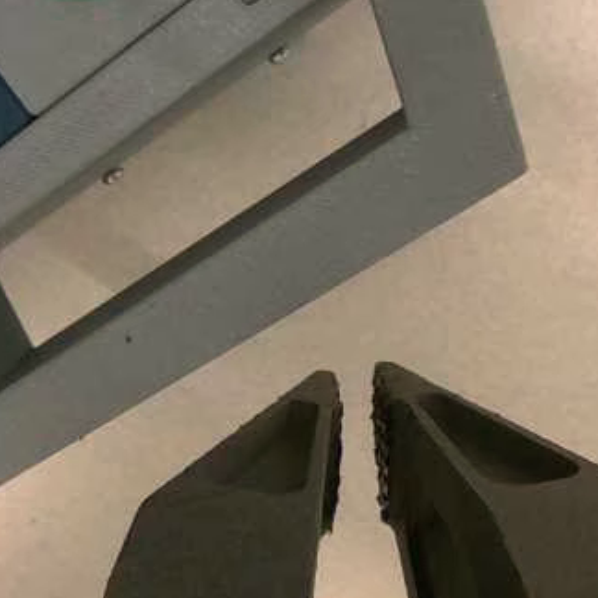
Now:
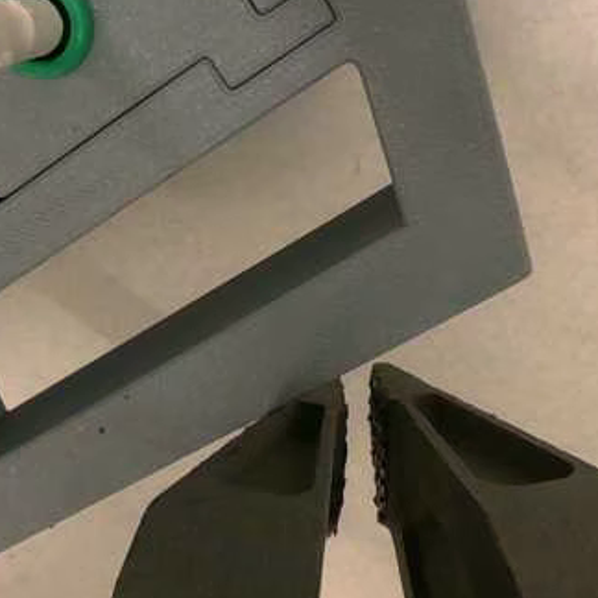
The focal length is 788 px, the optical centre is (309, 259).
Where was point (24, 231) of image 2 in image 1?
[57, 147]
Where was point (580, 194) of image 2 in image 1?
[577, 143]
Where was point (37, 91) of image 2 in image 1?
[68, 10]
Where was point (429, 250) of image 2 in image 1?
[431, 150]
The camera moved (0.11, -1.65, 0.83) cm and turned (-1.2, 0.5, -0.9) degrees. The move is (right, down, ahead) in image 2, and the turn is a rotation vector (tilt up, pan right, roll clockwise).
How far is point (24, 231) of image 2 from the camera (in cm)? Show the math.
In image 1: (57, 147)
Lens distortion: small
With the camera's turn undone = (57, 147) rotated by (1.2, -0.5, 0.9) degrees = (50, 126)
Shift in y = 126 - 231 = -105 px
Pixels from centre = 126 - 259 = -133 px
Depth = (focal length * move down - pixels from centre * move ahead) / shift = (788 * (-1.65) - (-133) * 0.83) / (-105) = (-1300.2 - (-110.39)) / (-105) = -1189.81 / (-105) = 11.3 cm
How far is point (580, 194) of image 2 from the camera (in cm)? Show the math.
In image 1: (577, 143)
Lens distortion: small
With the camera's turn undone = (577, 143) rotated by (1.2, -0.5, 0.9) degrees = (572, 131)
Shift in y = 131 - 194 = -63 px
Pixels from centre = 131 - 259 = -128 px
Depth = (focal length * move down - pixels from centre * move ahead) / shift = (788 * (-1.65) - (-128) * 0.83) / (-63) = (-1300.2 - (-106.24)) / (-63) = -1193.96 / (-63) = 19.0 cm
